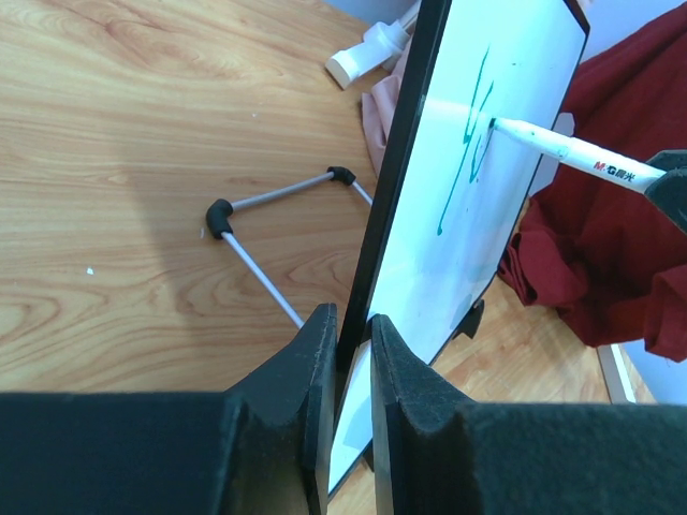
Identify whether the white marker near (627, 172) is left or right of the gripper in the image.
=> right
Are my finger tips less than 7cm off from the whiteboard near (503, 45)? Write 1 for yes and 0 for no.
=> 0
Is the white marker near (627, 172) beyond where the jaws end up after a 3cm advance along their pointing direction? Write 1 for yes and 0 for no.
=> 1
